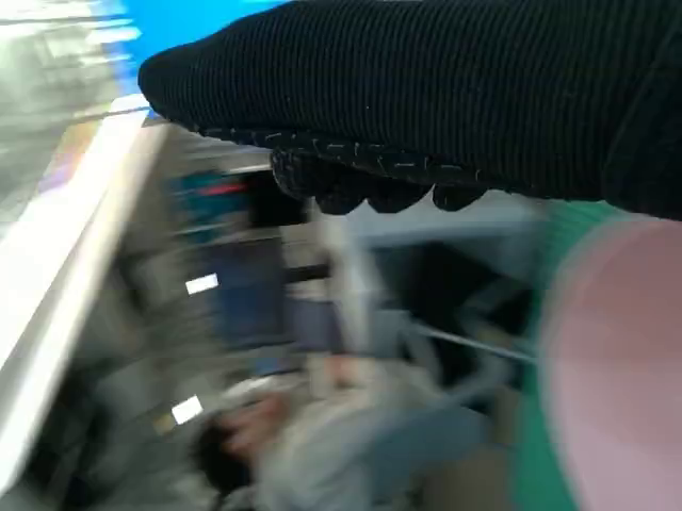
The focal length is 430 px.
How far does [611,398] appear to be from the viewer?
0.715 feet

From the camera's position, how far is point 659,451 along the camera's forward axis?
20.5cm

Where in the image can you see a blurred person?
(319,427)

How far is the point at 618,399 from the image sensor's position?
0.710ft

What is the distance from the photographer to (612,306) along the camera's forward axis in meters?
0.209

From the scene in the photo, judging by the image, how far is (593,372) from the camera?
0.727 feet

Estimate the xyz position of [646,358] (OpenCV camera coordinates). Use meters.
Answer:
(0.150, 0.051, 0.209)

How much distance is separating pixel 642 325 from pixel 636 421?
0.049 metres

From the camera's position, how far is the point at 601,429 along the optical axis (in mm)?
219

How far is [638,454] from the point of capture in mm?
208

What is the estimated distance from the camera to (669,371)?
204mm

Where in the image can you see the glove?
(425, 96)

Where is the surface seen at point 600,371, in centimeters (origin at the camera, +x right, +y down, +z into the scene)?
(13.4, 6.0, 22.0)
